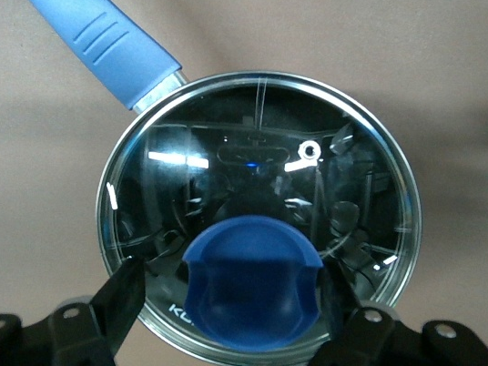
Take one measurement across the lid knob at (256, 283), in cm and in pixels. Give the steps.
Actual size ≈ 5.1 cm
Opposite edges: (188, 278), (317, 289)
Size in the image = √((317 - 188)² + (289 - 278)²) = 129 px
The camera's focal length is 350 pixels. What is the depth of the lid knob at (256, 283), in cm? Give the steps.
Distance from the camera = focal length · actual size / size in the image = 350 · 5.1 / 129 = 13.8 cm
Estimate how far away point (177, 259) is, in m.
0.189
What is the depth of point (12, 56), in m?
0.263
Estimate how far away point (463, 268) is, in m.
0.271
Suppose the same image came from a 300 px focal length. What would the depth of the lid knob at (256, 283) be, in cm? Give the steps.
Distance from the camera = focal length · actual size / size in the image = 300 · 5.1 / 129 = 11.9 cm
